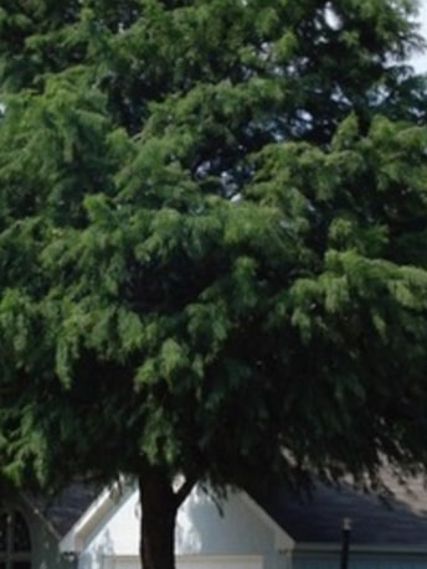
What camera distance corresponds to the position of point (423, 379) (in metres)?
24.9

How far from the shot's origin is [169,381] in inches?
892

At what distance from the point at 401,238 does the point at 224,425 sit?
3.52 metres

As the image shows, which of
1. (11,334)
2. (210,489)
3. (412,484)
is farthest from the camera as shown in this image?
(412,484)

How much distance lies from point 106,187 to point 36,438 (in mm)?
3373

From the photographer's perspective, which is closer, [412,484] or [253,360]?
[253,360]

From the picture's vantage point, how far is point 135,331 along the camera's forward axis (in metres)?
22.3

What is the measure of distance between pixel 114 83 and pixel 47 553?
15.8m

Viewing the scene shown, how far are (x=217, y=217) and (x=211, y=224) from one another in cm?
25

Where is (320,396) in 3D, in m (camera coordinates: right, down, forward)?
(1.40, 1.45, 23.76)

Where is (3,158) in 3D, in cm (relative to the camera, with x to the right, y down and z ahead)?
(-281, -169, 2414)

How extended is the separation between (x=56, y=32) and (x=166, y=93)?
205 centimetres

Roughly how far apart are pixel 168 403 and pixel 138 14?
6.09m

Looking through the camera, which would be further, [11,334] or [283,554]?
[283,554]

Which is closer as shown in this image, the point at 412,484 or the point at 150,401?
the point at 150,401

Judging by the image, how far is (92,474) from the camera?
25616 millimetres

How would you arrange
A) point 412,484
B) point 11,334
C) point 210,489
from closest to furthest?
point 11,334 < point 210,489 < point 412,484

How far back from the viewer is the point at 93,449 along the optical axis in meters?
24.3

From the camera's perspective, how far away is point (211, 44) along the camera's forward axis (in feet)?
81.6

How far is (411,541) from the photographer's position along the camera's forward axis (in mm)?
31174

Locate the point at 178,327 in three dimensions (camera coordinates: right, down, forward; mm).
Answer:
(-443, 542, 22702)

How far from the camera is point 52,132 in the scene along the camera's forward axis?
2344 cm

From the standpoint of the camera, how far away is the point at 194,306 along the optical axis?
73.7 feet
